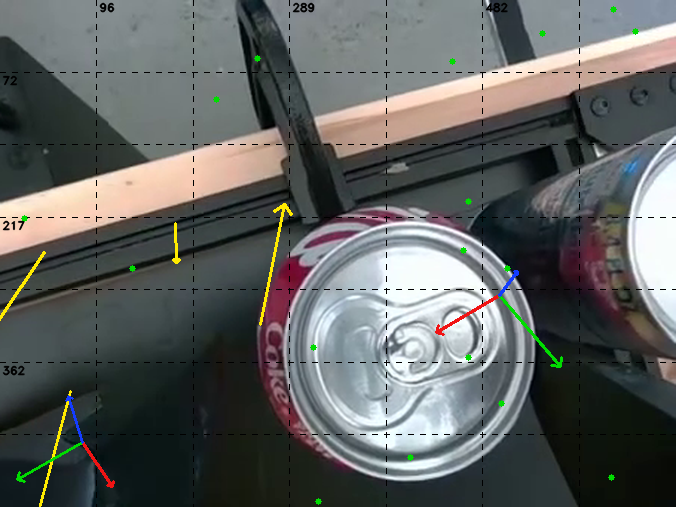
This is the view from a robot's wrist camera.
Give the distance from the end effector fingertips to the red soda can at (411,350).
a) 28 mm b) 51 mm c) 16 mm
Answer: c) 16 mm
